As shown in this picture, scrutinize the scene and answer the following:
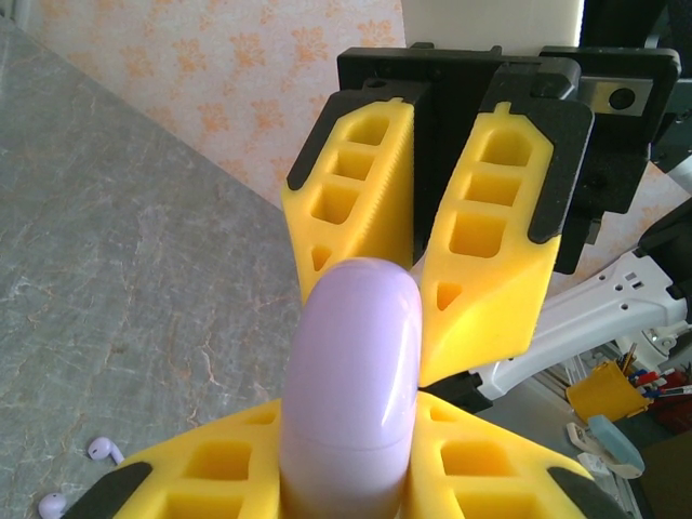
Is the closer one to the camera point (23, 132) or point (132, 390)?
point (132, 390)

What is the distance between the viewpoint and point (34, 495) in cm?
29.2

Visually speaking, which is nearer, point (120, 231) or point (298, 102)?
point (120, 231)

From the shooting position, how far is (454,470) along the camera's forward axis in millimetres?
69

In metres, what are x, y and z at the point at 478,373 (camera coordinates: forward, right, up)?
(0.415, 0.135, -0.111)

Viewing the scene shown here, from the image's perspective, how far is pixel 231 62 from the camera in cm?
63.6

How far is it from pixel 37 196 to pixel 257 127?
33.7 cm

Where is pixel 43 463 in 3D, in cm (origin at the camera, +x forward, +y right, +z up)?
(30.6, -21.6, -14.7)

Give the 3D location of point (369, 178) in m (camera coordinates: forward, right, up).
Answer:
(0.105, 0.007, 0.020)

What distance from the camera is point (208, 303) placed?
1.600 ft

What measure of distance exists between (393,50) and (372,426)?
0.12m

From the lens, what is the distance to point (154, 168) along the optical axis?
58.0cm

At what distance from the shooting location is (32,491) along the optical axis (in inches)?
11.54

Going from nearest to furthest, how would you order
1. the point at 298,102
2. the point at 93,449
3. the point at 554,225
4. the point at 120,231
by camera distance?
the point at 554,225 < the point at 93,449 < the point at 120,231 < the point at 298,102

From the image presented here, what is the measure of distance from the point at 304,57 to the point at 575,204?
0.57 meters

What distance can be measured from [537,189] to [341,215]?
1.83 inches

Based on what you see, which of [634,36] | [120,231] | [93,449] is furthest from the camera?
[120,231]

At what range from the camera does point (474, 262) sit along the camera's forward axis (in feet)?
0.28

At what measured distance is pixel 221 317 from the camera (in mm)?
486

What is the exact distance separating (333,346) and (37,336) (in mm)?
394

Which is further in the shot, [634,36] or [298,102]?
[298,102]

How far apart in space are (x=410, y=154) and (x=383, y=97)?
1.8 centimetres

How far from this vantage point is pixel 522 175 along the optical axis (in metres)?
0.09
